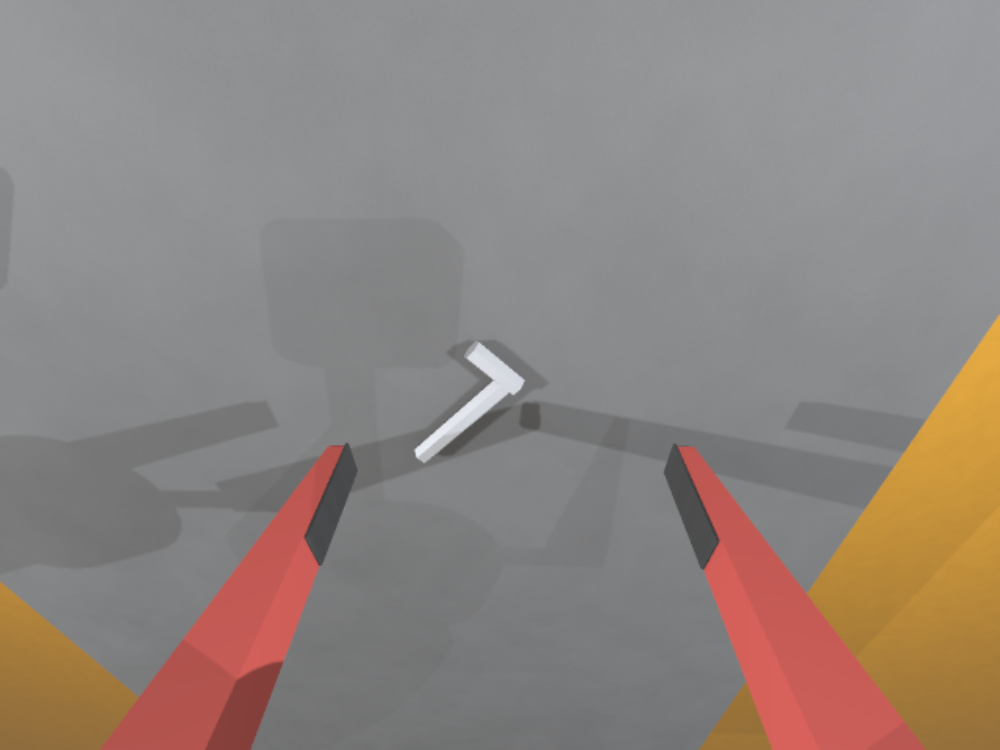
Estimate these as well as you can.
I want to know the distance between the gripper fingertips and the hex key.
1. 0.054 meters
2. 0.081 meters
3. 0.036 meters
3. 0.036 meters
how much do we shift the wrist sideways to center the fingers on pixel (824, 488)
1. left by 0.156 meters
2. right by 0.156 meters
2. right by 0.156 meters
What lateral offset separates pixel (760, 111) from the gripper's fingertips?
1. left by 0.072 meters
2. right by 0.072 meters
2. right by 0.072 meters
From the wrist camera view, how far is pixel (200, 421) from the fingertips?
1. 0.453 meters
2. 0.151 meters
3. 0.262 meters
4. 0.783 meters
2. 0.151 meters
how far ahead of the gripper tips is pixel (824, 488) along its axis
1. 0.035 meters
2. 0.020 meters
1. 0.035 meters
